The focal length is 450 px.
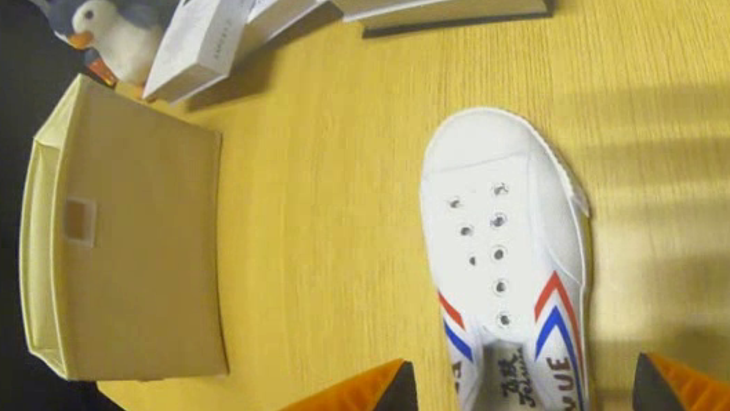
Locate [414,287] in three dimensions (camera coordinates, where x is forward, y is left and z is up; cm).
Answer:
(29.4, -3.1, -6.2)

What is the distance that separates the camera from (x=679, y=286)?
0.198 meters

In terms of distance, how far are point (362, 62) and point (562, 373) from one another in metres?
0.305

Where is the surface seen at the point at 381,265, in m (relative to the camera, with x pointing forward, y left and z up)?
(0.312, -0.010, -0.047)

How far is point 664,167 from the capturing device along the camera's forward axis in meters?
0.214

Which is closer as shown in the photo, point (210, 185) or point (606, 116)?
point (606, 116)

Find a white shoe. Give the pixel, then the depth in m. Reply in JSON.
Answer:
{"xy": [507, 282], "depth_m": 0.209}

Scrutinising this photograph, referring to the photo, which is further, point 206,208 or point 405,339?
point 206,208

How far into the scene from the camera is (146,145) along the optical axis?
0.384 meters

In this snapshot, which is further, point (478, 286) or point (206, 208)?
point (206, 208)

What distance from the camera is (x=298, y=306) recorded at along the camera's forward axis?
351mm

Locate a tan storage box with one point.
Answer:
(122, 247)

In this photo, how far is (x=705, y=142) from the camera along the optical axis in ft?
0.659

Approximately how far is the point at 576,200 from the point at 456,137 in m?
0.075

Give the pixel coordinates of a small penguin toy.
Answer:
[104,26]

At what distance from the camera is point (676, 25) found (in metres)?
0.221

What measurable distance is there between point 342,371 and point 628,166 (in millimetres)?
255

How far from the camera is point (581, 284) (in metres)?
0.204

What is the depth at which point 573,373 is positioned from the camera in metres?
0.187

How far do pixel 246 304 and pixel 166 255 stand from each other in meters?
0.088
